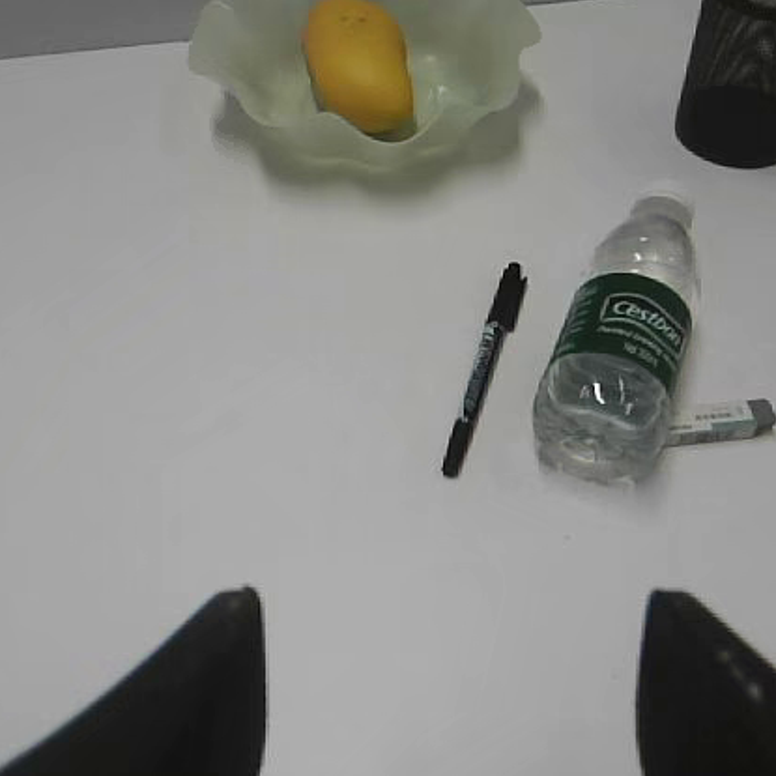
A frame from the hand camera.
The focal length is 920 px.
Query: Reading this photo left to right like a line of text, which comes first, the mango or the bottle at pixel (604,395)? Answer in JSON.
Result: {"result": "the mango"}
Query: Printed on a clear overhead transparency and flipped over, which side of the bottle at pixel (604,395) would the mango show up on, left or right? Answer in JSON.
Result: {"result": "right"}
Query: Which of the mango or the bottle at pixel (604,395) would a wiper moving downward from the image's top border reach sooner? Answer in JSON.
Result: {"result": "the mango"}
